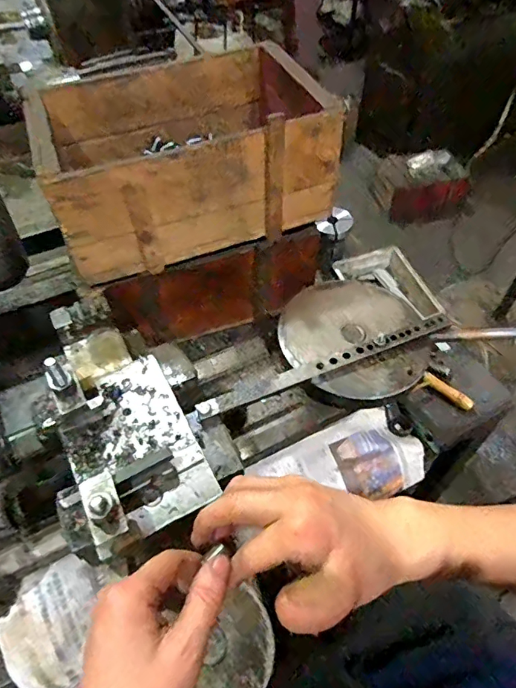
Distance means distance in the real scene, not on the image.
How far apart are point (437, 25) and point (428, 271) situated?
1053 mm

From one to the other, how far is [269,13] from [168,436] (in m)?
2.273

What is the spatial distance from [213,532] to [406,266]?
64.4cm

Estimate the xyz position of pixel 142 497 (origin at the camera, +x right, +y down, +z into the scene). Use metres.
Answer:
(-0.102, 0.135, 0.417)

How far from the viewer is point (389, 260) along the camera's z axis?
84.9 centimetres

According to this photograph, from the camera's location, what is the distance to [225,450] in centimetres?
50.5

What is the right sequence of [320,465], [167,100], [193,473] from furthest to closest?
1. [167,100]
2. [320,465]
3. [193,473]

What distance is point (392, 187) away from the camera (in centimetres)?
231.0

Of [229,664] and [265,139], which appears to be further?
[265,139]

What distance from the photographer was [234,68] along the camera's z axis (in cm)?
69.5

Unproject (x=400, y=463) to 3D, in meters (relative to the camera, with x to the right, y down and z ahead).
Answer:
(0.192, 0.160, 0.634)

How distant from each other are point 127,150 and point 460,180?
6.245 ft

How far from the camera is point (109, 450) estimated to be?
1.466 feet

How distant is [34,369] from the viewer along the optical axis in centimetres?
83.0

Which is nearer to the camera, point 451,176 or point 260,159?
point 260,159

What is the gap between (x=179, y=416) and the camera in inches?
18.44

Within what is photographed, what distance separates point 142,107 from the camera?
684 millimetres

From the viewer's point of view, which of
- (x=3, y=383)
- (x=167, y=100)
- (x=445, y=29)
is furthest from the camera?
(x=445, y=29)

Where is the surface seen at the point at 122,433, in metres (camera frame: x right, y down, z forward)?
(-0.131, 0.087, 0.457)

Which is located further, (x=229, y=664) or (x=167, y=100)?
(x=167, y=100)

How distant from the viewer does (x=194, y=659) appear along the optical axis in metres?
0.251

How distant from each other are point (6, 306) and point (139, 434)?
510 mm
